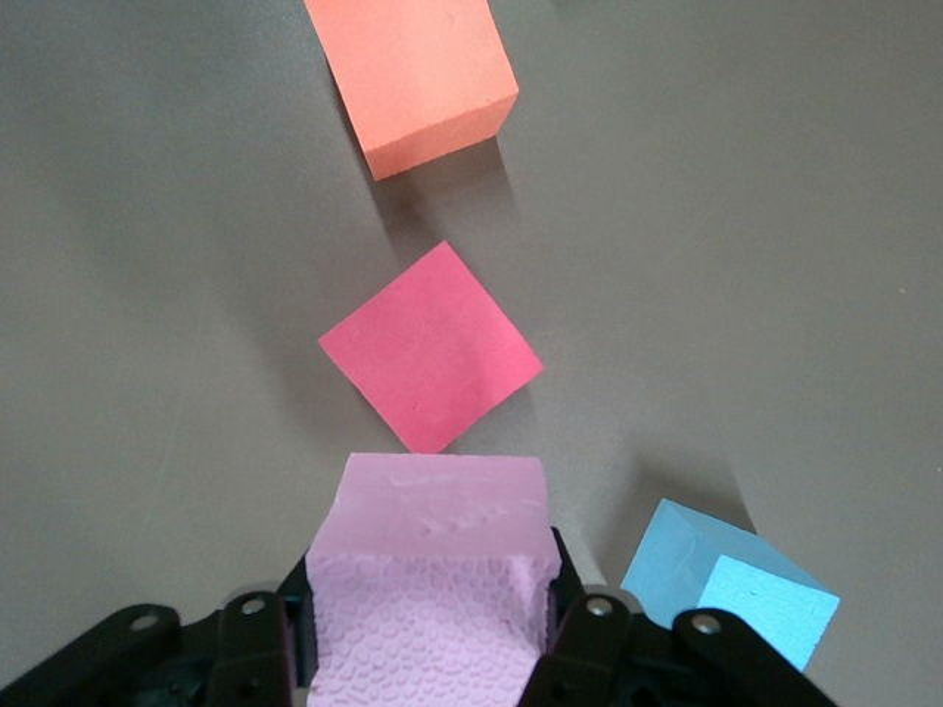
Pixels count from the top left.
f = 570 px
> What does the pink block seen at (430, 349) measure across? Reply in plain English.
Close to 59 millimetres.
> From where the camera stands, is the light blue foam cube seen at (696, 560) or the pink block seen at (430, 349) closer? Reply in plain English.
The pink block is nearer the lens.
